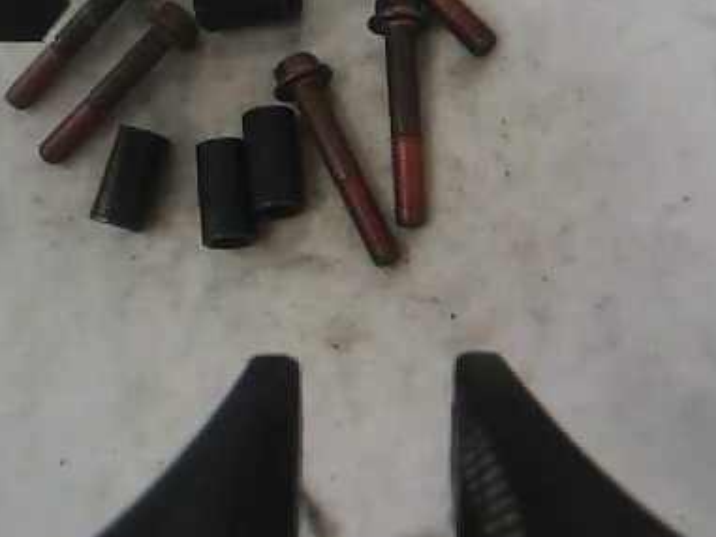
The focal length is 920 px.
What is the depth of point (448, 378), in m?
0.272
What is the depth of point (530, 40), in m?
0.290
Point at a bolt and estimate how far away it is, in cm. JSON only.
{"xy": [303, 79], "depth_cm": 29.9}
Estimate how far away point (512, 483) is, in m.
0.086
